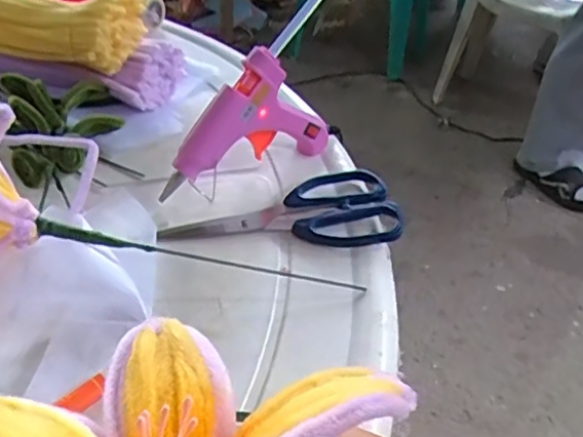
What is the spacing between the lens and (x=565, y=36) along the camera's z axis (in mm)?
1499

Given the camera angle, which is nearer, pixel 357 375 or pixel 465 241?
pixel 357 375

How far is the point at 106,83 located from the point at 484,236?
1249 mm

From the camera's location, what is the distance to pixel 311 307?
0.362m

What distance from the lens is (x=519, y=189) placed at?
168.9 centimetres

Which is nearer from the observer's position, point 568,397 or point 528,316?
point 568,397

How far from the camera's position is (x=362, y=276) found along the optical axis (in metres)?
0.379

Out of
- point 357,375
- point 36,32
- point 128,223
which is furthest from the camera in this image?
point 36,32

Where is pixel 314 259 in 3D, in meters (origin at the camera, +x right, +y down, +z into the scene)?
(0.015, 0.026, 0.391)

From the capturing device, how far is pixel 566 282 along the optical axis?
1434 mm

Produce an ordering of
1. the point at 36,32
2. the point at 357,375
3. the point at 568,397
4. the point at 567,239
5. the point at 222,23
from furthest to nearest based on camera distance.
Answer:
the point at 222,23, the point at 567,239, the point at 568,397, the point at 36,32, the point at 357,375

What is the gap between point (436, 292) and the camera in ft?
4.752

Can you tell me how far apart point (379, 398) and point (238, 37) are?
2489mm

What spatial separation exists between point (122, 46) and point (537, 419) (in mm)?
1049

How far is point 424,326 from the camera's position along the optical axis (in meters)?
1.381

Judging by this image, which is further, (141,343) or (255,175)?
(255,175)

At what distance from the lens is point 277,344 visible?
340 millimetres

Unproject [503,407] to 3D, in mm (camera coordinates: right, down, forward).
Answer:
(417, 372, 1177)

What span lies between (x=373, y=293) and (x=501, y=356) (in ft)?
3.269

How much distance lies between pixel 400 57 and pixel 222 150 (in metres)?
1.816

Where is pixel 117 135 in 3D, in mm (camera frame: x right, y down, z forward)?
(-139, -66, 479)

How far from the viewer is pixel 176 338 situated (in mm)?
183

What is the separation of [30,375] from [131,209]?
0.125 metres
